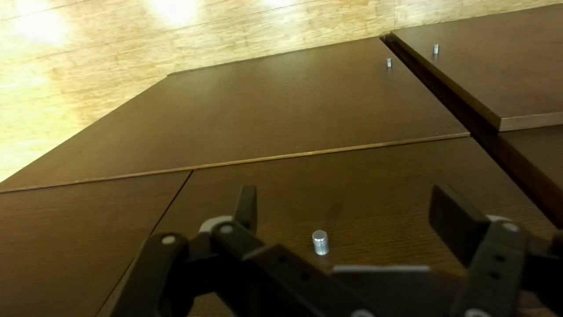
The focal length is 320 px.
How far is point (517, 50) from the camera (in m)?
0.585
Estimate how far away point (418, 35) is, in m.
0.849
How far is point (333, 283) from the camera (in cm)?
8.0
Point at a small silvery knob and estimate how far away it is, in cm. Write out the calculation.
Location: (321, 243)
Endpoints: (318, 230), (322, 255)
Size in the image = √((322 - 318)² + (255 - 230)²) = 25 px
Physical size ≈ 2.1 cm
Distance = focal length · physical size / size in the image = 320 · 2.1 / 25 = 26.9 cm
